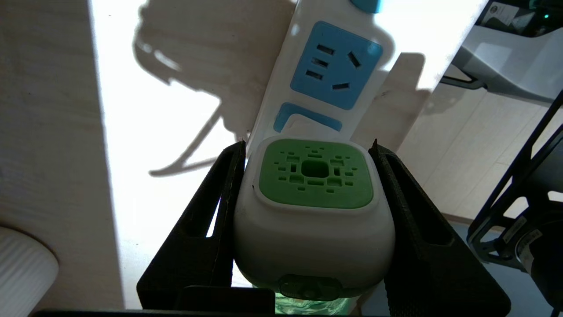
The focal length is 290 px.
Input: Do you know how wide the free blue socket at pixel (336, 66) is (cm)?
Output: About 4.1 cm, judging by the image.
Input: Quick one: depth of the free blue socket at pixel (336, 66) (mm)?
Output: 160 mm or so.
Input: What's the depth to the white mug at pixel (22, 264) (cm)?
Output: Maybe 25.8 cm.
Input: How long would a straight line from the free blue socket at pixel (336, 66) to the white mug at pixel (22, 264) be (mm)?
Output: Straight line: 320 mm.
